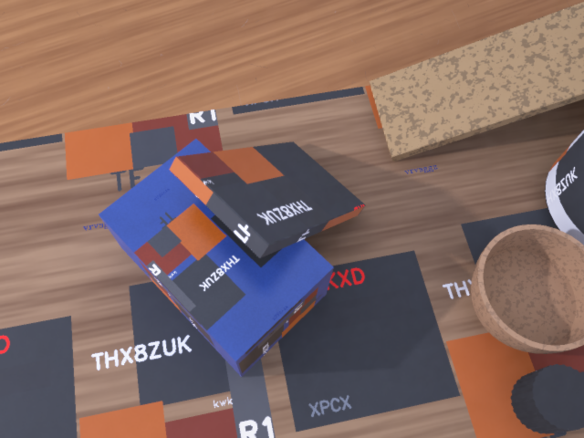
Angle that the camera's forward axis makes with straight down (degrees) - 24 deg
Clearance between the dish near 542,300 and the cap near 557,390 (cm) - 0.6 cm
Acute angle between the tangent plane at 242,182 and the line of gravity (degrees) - 47 deg
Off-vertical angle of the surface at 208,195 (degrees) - 45 deg
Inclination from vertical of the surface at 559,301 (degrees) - 90 deg
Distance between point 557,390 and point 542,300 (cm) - 5.0 cm
